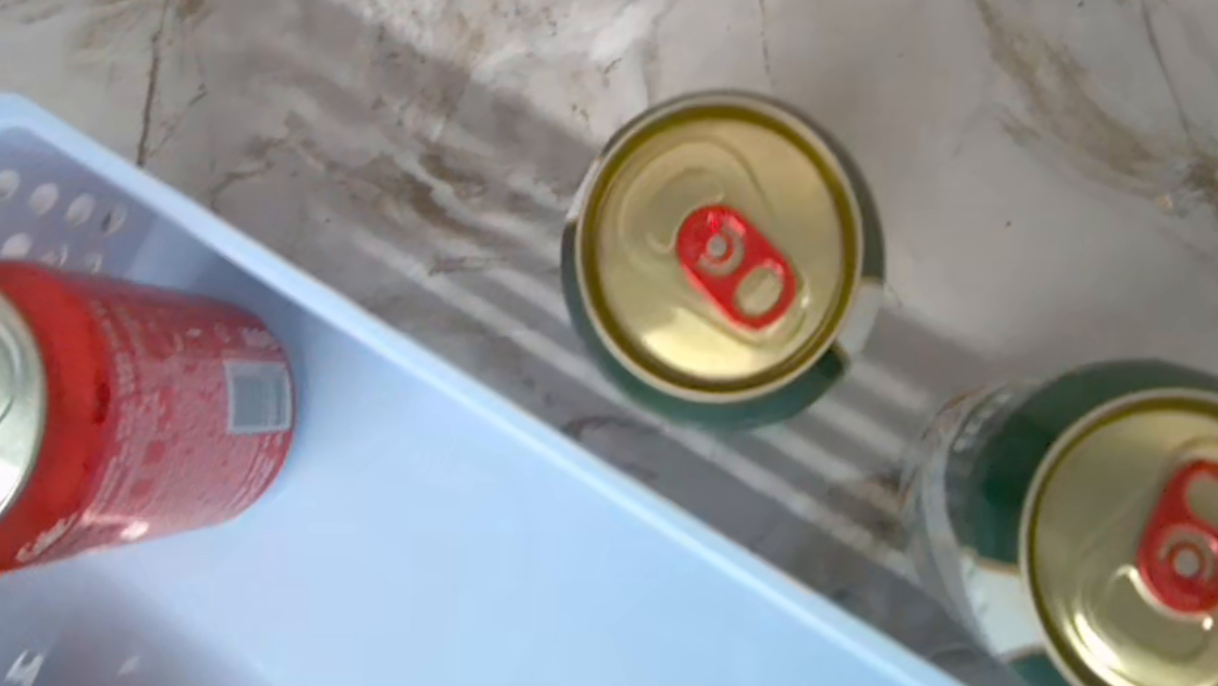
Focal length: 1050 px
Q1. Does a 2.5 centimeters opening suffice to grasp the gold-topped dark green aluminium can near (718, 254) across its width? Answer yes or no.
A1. No.

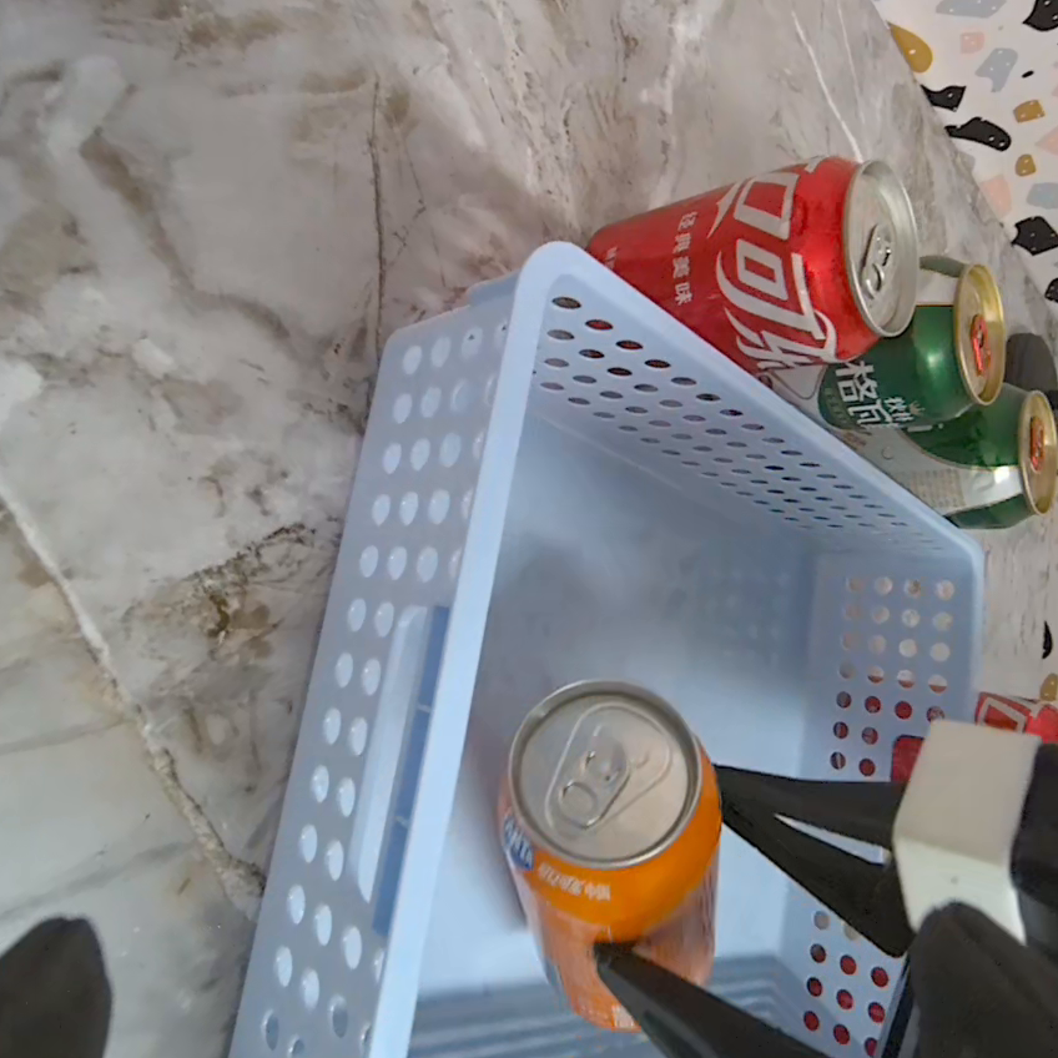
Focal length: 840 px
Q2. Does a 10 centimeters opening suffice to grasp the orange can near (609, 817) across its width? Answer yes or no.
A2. Yes.

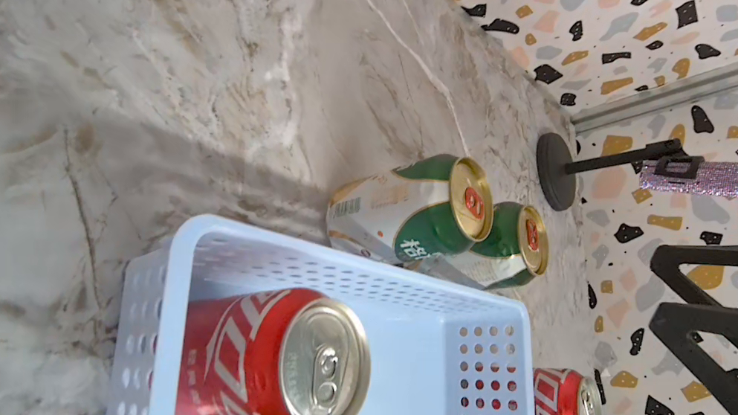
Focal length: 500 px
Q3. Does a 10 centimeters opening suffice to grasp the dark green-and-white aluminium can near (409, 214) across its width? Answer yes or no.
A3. Yes.

